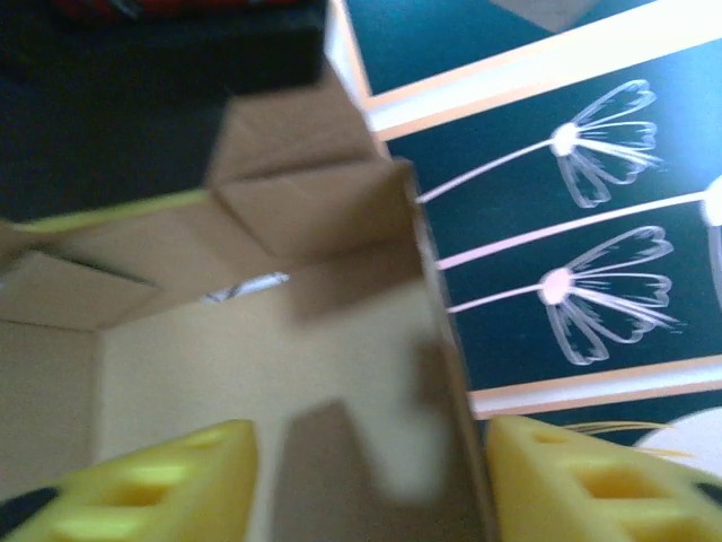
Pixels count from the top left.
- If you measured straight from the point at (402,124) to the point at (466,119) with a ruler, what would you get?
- 2.4 in
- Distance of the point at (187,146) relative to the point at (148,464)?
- 2.1 in
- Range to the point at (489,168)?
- 17.1 in
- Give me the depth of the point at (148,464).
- 2.8 in
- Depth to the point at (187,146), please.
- 3.0 in
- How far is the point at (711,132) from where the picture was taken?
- 15.4 in
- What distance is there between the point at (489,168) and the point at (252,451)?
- 15.7 in
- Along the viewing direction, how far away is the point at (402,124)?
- 17.1 in
